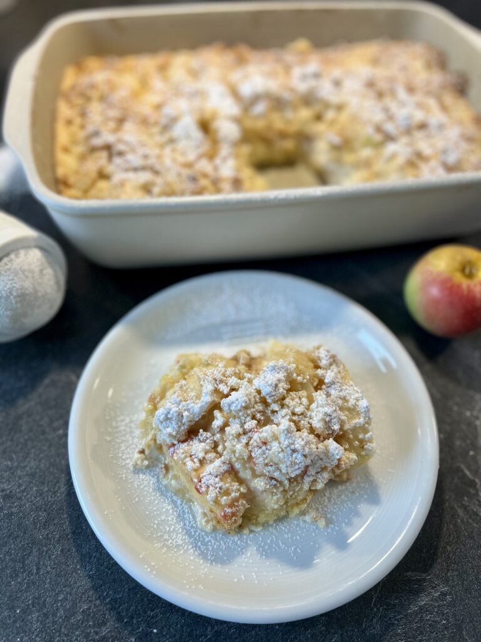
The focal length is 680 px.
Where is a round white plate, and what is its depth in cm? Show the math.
Pixel: (284, 545)
Edges: (84, 371), (415, 533)
Apparent size = sqrt((415 - 84)^2 + (533 - 371)^2) = 369 px
Real size ≈ 20.2 cm
Distance = focal length * real size / apparent size = 680 * 20.2 / 369 = 37.2 cm
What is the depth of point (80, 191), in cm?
44.2
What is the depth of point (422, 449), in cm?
37.9
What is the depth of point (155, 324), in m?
0.430
